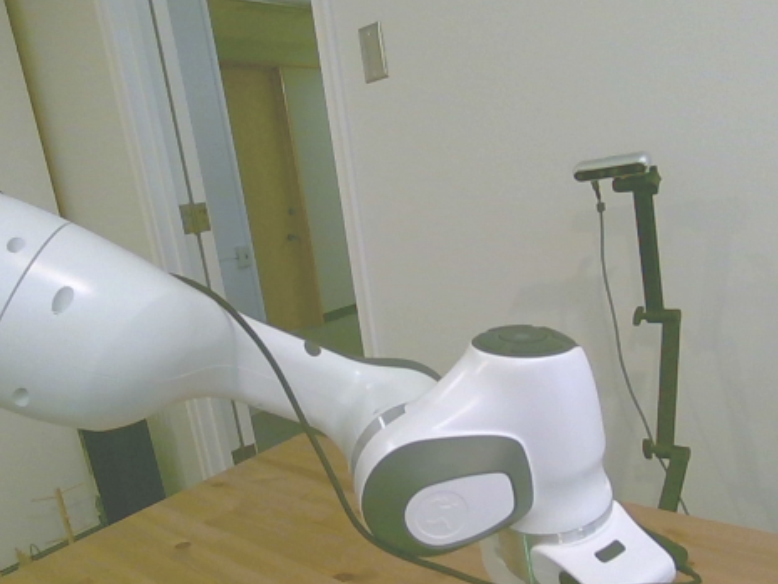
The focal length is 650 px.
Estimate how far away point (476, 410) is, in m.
0.407
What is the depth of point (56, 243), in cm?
33.7
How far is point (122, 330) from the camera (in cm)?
34.0
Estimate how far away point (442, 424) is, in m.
0.407
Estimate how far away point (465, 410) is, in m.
0.407
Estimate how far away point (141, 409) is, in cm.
37.6
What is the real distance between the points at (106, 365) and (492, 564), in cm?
37.2
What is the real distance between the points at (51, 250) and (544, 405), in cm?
29.0
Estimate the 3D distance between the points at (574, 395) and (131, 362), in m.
0.261
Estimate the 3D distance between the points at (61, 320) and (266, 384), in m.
0.172
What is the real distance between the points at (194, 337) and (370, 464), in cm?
13.1
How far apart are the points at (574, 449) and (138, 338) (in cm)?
26.9
